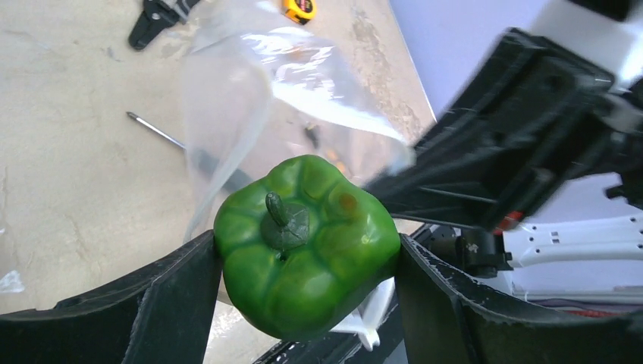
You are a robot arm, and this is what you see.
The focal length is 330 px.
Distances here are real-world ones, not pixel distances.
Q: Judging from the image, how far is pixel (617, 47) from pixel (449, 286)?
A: 14.8 cm.
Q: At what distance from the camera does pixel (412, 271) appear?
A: 11.3 cm.
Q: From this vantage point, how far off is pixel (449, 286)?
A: 8.5 cm.
